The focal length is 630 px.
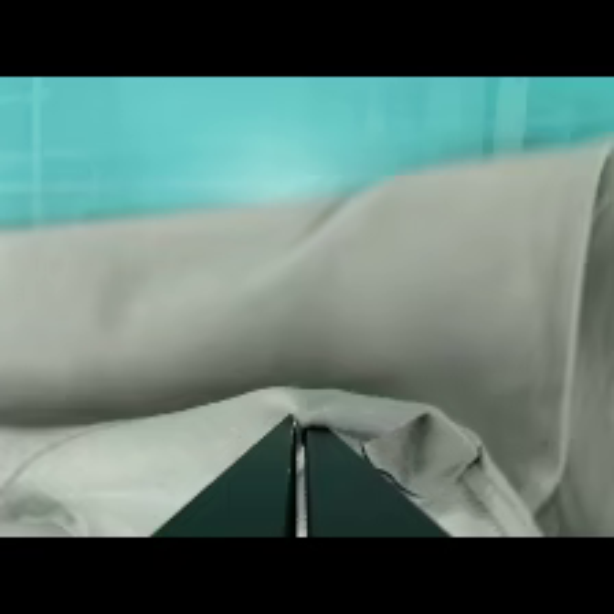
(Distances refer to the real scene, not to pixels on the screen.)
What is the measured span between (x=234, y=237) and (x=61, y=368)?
10.9 centimetres

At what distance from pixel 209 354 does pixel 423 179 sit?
11.9 centimetres

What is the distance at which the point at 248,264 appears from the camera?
27.8cm

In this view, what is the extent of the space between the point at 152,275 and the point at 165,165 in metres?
0.052

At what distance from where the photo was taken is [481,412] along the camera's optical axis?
254 millimetres

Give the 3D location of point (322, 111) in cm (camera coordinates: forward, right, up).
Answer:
(26.7, 2.4, 9.8)

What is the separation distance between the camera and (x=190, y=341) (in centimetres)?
28.7

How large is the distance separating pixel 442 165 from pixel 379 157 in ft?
0.085

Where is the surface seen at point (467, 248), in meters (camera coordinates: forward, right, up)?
(0.250, 0.080, 0.037)

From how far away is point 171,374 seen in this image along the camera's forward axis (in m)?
0.294

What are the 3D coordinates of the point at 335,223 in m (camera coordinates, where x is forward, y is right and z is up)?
(0.266, 0.029, 0.050)

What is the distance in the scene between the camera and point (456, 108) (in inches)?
9.81

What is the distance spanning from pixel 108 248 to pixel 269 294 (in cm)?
8.5

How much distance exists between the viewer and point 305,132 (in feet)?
0.887

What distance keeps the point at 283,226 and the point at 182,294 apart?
56 mm

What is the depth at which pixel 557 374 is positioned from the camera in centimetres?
24.4

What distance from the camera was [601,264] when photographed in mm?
234

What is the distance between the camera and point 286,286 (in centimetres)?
27.2
